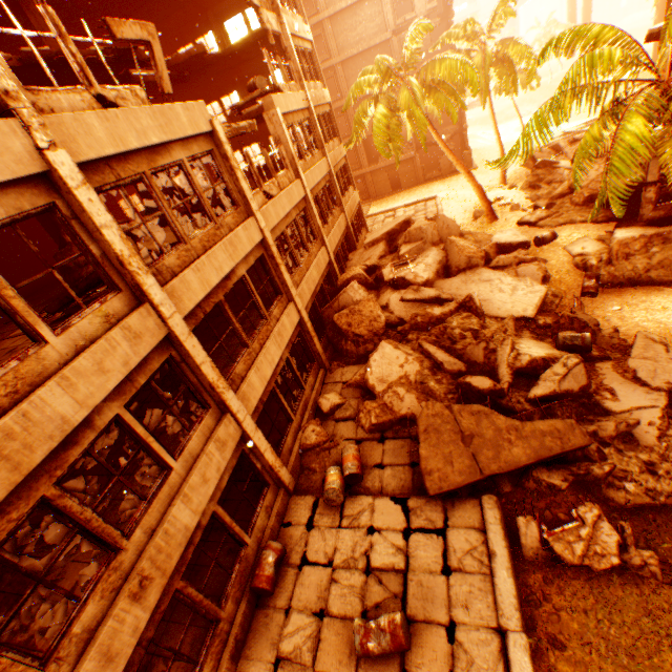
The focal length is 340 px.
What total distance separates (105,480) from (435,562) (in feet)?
23.9

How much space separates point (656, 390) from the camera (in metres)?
8.30

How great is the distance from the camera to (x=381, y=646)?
5781 mm

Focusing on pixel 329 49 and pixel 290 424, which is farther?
pixel 329 49

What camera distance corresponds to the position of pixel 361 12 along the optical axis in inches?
1094

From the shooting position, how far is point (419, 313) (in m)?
11.9

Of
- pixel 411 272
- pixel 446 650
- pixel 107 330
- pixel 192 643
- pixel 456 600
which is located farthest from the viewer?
pixel 411 272

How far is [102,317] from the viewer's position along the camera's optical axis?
545 cm

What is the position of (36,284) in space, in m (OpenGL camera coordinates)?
(-14.29, 2.48, -16.02)

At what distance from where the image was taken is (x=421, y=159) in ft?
138

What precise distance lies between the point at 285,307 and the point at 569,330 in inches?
373

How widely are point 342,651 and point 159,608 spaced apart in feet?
11.3

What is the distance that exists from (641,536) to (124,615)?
9408 mm

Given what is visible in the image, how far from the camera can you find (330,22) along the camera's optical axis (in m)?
28.5

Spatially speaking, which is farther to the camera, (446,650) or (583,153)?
(583,153)

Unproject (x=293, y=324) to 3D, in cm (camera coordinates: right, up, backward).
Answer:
(-144, 37, -1136)

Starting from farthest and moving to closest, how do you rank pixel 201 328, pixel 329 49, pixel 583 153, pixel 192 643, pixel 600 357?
pixel 329 49 → pixel 201 328 → pixel 600 357 → pixel 583 153 → pixel 192 643

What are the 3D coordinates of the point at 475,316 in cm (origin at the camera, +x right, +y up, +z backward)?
(498, 70, -1202)

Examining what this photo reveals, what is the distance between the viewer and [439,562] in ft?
22.9

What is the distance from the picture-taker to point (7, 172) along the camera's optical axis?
4.45 meters

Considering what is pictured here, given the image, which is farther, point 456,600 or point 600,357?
point 600,357

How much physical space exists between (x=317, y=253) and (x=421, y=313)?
5598 mm

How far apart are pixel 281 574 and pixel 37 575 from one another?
502cm
